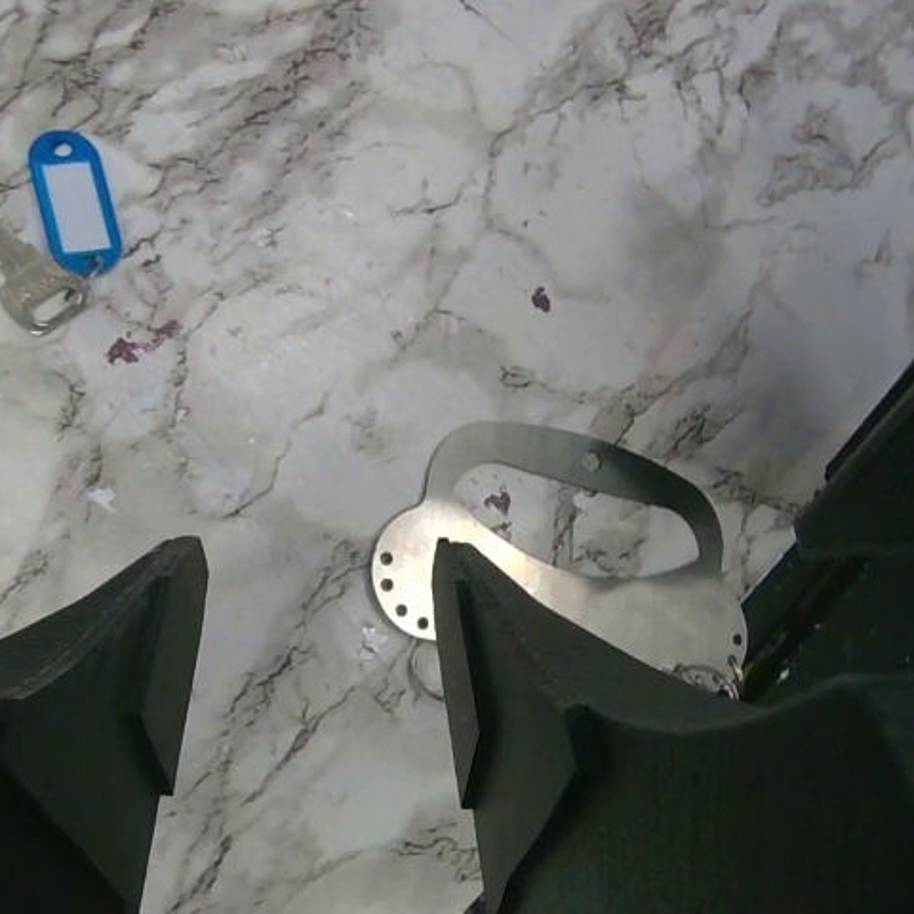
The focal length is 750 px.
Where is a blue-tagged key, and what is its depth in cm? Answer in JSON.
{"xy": [67, 170], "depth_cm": 23.5}
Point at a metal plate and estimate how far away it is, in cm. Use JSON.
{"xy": [676, 617], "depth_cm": 27.7}
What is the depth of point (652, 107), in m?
0.31
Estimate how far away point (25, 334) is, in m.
0.23
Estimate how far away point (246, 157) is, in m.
0.26
